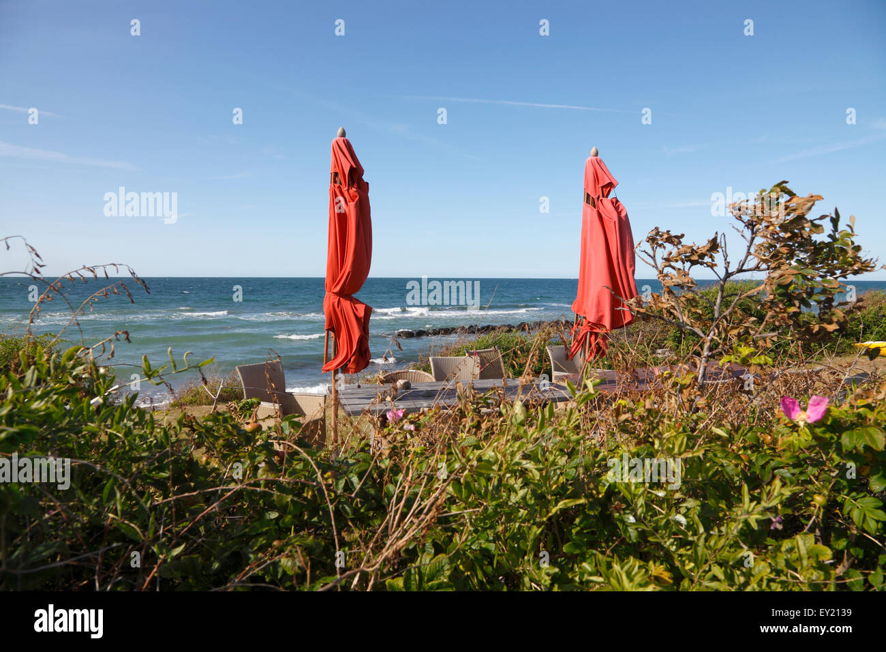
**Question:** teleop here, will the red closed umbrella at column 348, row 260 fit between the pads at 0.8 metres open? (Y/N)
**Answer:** Y

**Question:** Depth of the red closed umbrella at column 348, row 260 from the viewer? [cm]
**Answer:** 447.8

